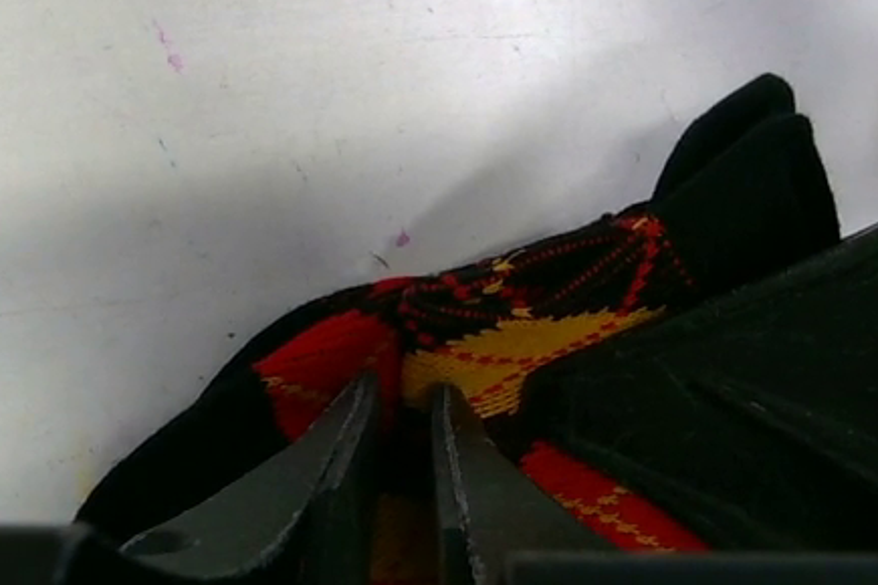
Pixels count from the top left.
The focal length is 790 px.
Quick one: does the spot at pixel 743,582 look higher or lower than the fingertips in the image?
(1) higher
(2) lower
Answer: 2
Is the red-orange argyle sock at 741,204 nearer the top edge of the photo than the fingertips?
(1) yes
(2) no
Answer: 1
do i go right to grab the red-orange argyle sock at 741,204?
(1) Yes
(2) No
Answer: 1
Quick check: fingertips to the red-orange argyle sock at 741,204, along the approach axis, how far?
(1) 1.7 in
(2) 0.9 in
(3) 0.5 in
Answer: 3
